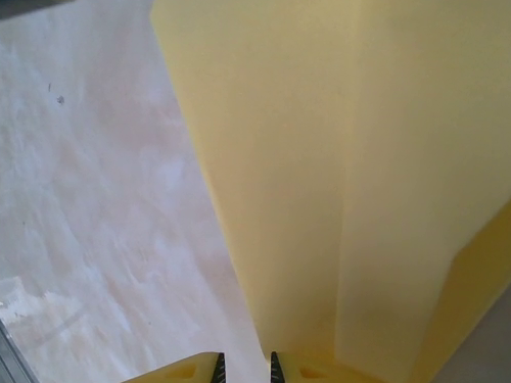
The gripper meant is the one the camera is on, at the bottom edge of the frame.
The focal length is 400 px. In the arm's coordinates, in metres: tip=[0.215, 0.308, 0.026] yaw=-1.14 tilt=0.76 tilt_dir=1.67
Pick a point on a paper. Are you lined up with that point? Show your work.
Paper: at (379, 175)
Spot straight below the gripper: (290, 344)
Offset right in the image ≈ 0.020 m
Offset up in the image ≈ 0.047 m
Image right, in the arm's axes = (cos(yaw), sin(yaw)) = (cos(-1.14), sin(-1.14)) = (0.418, -0.909)
Image up, in the arm's axes = (-sin(yaw), cos(yaw)) = (0.909, 0.418)
Move = offset right · image right + offset up · image up = 0.020 · (0.418, -0.909) + 0.047 · (0.909, 0.418) = (0.051, 0.001) m
Goal = tip + move = (0.215, 0.308) + (0.051, 0.001) = (0.266, 0.309) m
Distance to move = √(0.051² + 0.001²) = 0.051 m
Lined up (within 0.02 m)? 0.051 ≥ 0.02, so no
